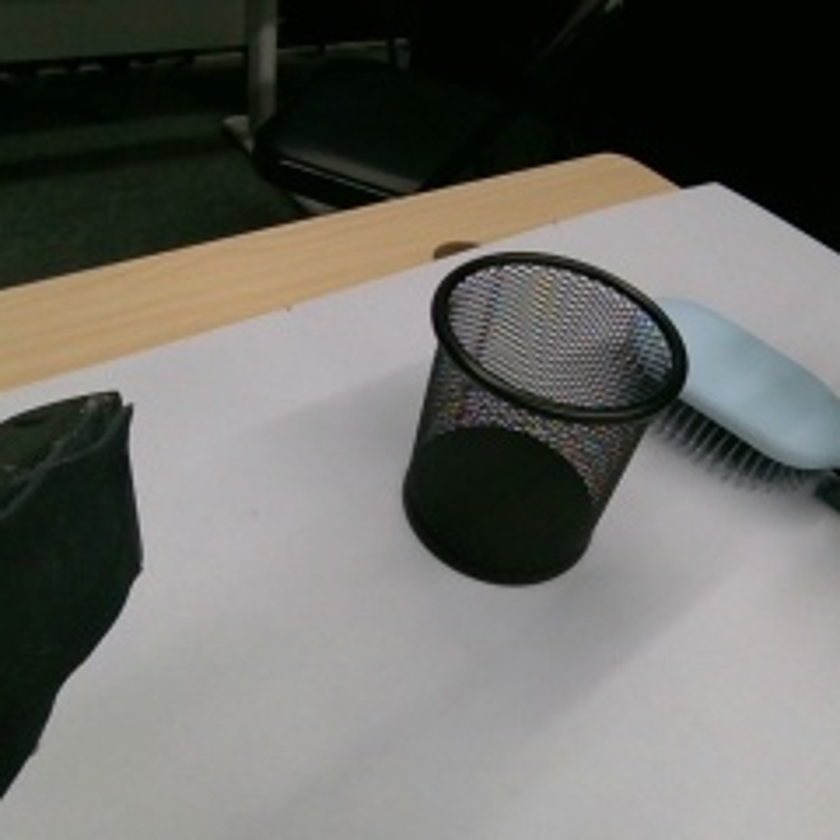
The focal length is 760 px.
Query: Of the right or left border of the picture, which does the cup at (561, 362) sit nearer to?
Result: Right
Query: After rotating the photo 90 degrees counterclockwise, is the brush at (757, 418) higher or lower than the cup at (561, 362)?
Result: Higher
